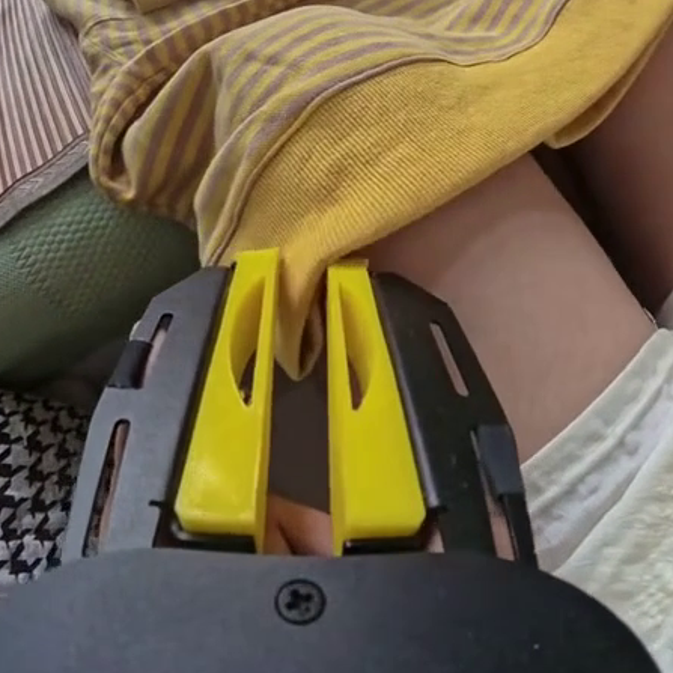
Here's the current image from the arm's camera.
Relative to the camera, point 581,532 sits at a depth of 16.0cm.
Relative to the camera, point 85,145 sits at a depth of 29.0cm.
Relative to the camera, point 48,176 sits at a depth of 28.7cm.
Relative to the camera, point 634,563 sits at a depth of 14.6cm.
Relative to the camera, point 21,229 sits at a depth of 28.6cm.
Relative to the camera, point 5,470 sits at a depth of 28.8cm.
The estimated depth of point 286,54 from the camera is 19.5cm.
